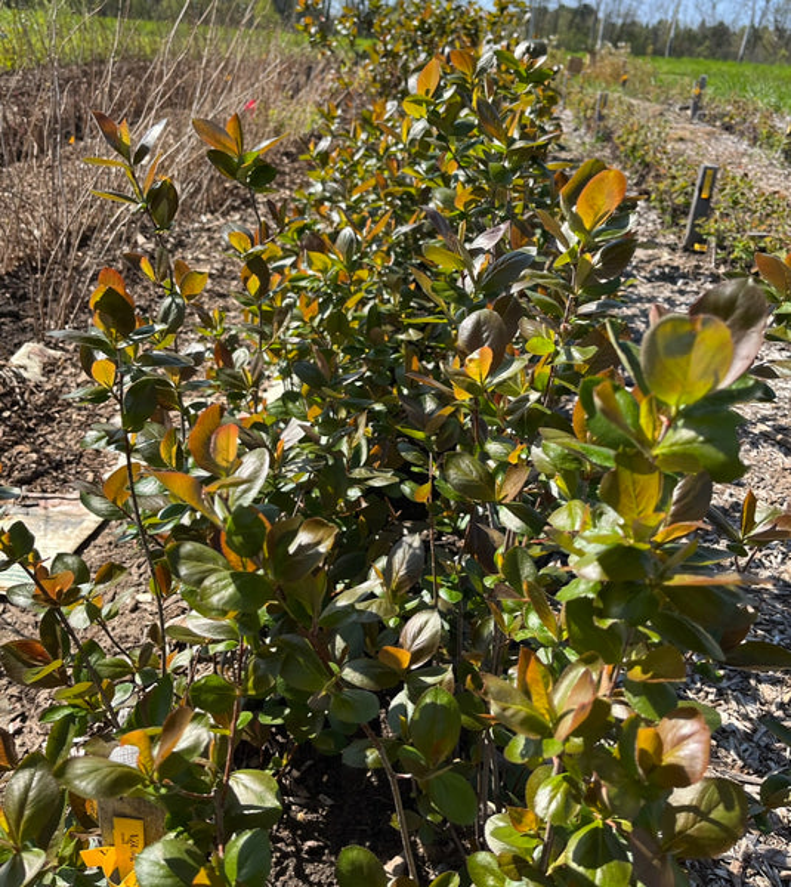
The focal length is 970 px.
Operator: Tell me how far it is between the yellow tag at pixel (x=127, y=843) and the glossy green leaf at pixel (x=738, y=320). Use inches. Return JSON.
Robot: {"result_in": 18.6}
Operator: Out of the yellow-green leaf at pixel (x=601, y=198) and the surface at (x=697, y=376), which is closer in? Return JSON.
Robot: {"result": "surface at (x=697, y=376)"}
Operator: Which is farther away in this picture, the surface at (x=469, y=476) or the sunlit leaf at pixel (x=686, y=358)? Return JSON.
Robot: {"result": "surface at (x=469, y=476)"}
Operator: What distance is the yellow tag at pixel (x=127, y=843) from the camera at, in inches? Return JSON.
Robot: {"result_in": 23.7}
Operator: Which one is closer to the lens, the surface at (x=300, y=605) or the surface at (x=606, y=444), in this image? Return JSON.
Robot: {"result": "surface at (x=606, y=444)"}
Operator: how far away is the orange-tinted leaf at pixel (x=674, y=748) from the camera in this shot
Use inches. Return JSON.
Robot: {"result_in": 19.2}
Operator: What distance is there between the yellow-green leaf at pixel (x=601, y=198) and the sunlit leaf at pixel (x=686, y=358), in inches? Return JSON.
Robot: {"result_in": 10.6}
